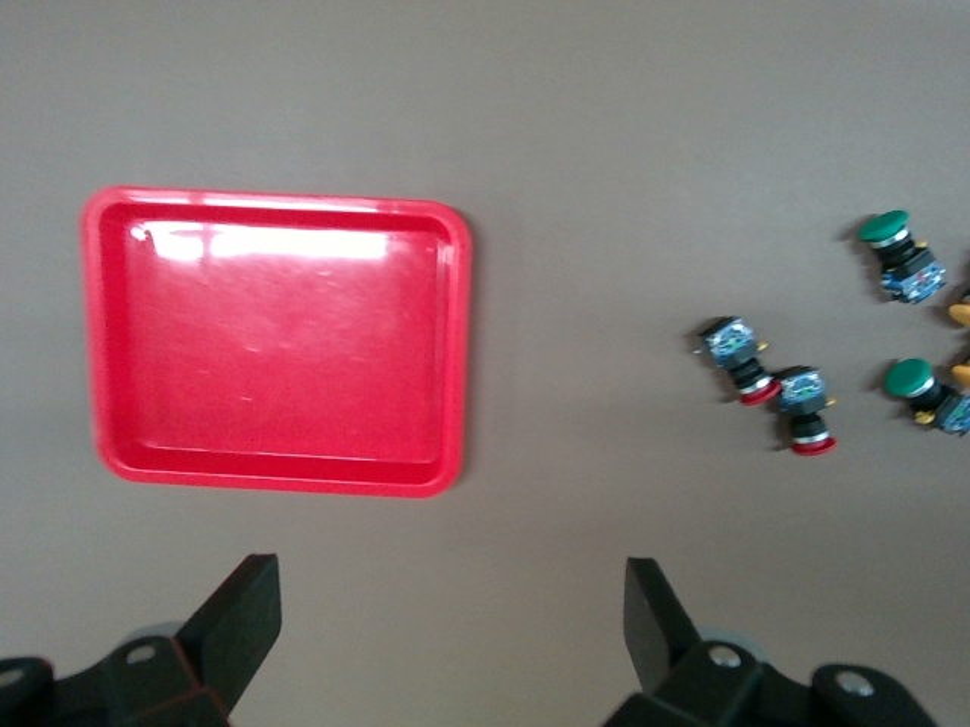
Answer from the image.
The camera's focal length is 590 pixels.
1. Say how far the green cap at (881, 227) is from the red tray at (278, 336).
54.2 centimeters
